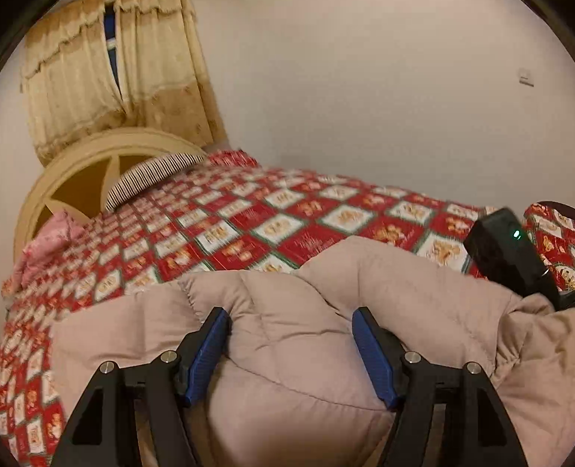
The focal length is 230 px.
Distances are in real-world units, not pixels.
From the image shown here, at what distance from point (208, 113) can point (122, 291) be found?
1488 mm

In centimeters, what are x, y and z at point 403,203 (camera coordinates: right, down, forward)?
(25.2, -6.8, 45.1)

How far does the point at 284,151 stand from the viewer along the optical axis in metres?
1.841

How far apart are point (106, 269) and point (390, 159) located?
55.45 inches

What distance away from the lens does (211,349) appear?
8.4cm

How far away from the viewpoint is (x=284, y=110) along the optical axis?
1.587 meters

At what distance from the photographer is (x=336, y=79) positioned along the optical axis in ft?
3.748

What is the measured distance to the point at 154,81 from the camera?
1.132m

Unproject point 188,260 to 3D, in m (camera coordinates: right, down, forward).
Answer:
(-0.194, 0.051, 0.420)

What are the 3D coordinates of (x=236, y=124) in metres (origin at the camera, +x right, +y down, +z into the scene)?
(-0.407, -0.877, 1.663)

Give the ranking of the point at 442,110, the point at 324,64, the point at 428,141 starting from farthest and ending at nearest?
the point at 324,64
the point at 428,141
the point at 442,110

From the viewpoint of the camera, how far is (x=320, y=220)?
1.475 feet

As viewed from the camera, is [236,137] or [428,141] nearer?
[428,141]

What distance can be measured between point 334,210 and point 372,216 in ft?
0.269

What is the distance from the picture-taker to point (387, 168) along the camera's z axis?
4.105ft

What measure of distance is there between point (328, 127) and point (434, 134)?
70.5 centimetres

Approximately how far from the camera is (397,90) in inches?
36.37

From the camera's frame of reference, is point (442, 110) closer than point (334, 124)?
Yes

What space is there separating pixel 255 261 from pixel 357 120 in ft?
3.973

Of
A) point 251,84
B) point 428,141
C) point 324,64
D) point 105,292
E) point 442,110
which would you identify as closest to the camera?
point 105,292

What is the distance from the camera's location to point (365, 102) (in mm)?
1104

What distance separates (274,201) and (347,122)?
101.4 centimetres

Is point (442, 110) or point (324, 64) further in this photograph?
point (324, 64)
